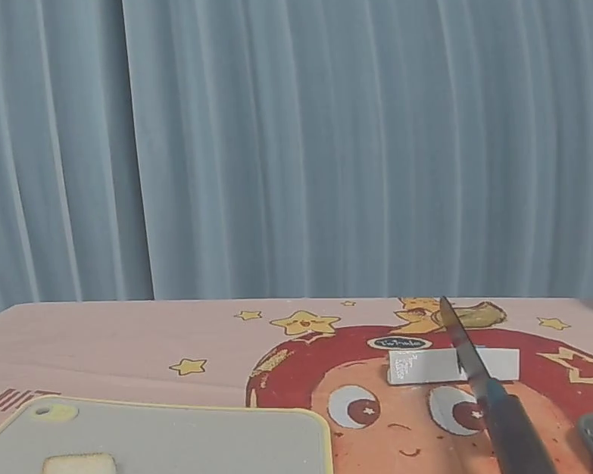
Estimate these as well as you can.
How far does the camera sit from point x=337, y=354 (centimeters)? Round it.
39
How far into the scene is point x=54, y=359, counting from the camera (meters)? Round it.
0.37
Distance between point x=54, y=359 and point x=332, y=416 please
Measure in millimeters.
313
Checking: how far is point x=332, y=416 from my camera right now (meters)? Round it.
0.28
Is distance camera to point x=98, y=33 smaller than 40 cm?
no
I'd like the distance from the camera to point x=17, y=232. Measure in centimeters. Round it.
110
